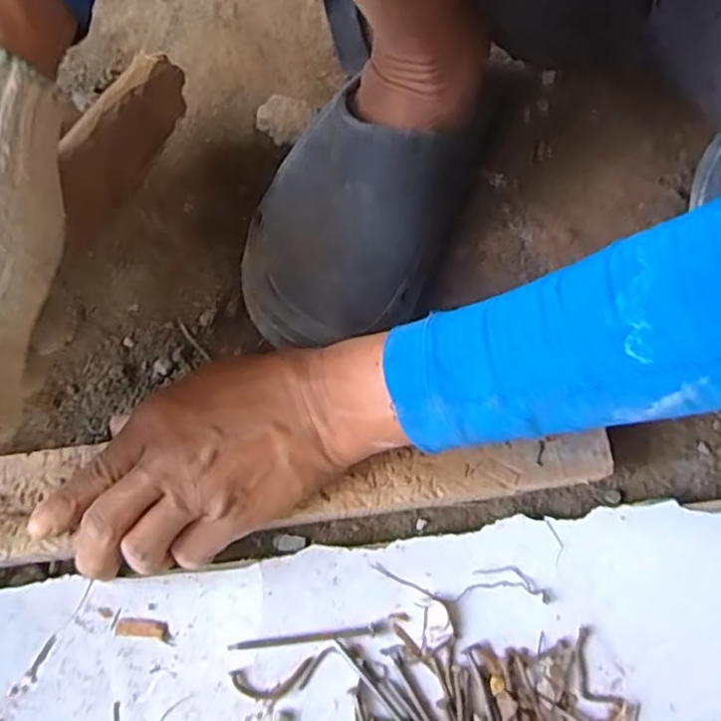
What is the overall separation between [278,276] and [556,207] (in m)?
0.212

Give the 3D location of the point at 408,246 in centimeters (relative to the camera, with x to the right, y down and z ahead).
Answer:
(3.0, -7.0, 39.5)

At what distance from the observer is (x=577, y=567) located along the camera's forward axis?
35.6 cm

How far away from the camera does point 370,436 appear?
30.1 centimetres

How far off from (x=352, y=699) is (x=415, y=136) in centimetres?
31.0

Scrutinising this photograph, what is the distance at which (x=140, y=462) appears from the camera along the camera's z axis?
31.2 centimetres

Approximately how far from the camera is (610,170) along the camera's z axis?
48.5 cm

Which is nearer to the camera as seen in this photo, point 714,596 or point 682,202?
point 714,596

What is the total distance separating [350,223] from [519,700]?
0.899 feet

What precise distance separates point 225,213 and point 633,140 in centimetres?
31.7

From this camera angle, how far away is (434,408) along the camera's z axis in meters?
0.275

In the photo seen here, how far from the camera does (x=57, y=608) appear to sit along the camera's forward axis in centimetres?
33.8

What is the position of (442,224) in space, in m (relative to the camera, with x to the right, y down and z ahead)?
(0.054, -0.089, 0.423)

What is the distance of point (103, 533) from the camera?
11.96 inches

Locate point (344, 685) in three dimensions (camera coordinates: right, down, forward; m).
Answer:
(-0.009, 0.168, 0.334)

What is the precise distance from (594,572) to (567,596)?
0.067 feet

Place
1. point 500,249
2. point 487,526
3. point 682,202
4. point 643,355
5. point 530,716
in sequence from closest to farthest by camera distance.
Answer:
point 643,355, point 530,716, point 487,526, point 500,249, point 682,202

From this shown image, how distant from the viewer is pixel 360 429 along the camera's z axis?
30.2cm

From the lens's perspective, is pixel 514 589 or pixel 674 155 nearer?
pixel 514 589

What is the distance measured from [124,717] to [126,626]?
0.042 metres

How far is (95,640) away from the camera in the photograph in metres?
0.335

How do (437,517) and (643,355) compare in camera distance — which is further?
(437,517)

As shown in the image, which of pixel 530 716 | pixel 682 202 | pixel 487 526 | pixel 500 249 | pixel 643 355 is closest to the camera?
pixel 643 355
